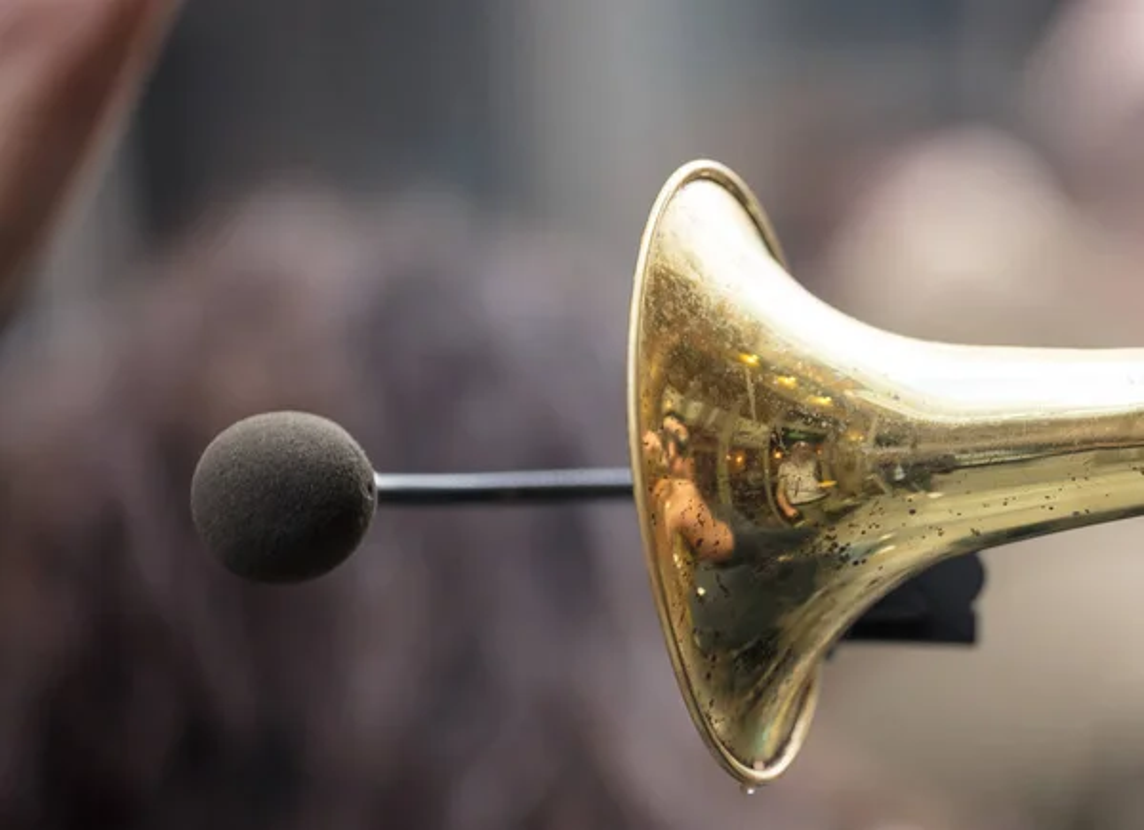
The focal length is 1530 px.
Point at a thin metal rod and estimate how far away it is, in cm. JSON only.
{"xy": [504, 487], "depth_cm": 31.2}
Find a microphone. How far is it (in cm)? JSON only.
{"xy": [340, 493], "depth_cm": 28.9}
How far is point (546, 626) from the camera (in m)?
0.386
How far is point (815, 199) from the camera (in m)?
0.382
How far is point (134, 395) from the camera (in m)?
0.380
